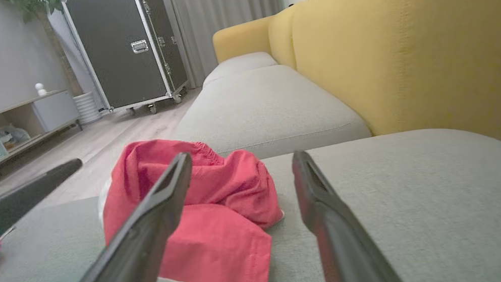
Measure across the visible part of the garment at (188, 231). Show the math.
True size ~ 14.7 cm
Endpoints: (179, 281), (206, 146)
Size in pixels = sqrt((206 - 179)**2 + (281 - 146)**2) = 138 px
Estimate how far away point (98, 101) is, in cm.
330.7
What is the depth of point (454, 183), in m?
0.28
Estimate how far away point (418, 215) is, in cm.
25.1
